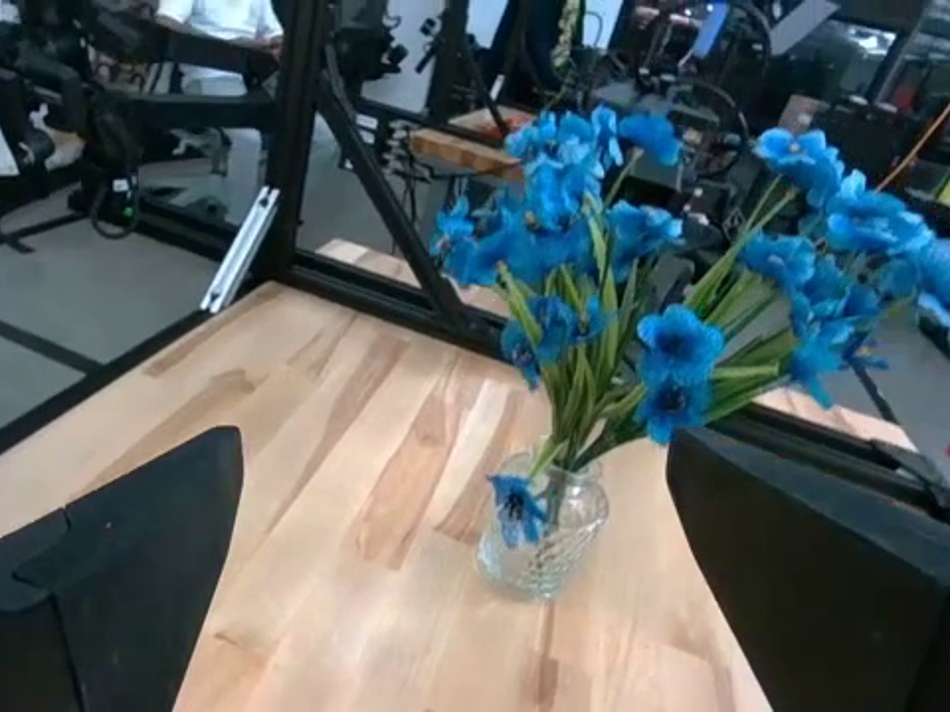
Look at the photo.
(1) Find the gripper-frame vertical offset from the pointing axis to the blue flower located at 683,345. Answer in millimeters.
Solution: down 35
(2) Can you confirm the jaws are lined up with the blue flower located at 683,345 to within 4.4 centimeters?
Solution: no
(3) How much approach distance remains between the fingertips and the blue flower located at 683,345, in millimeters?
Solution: 153
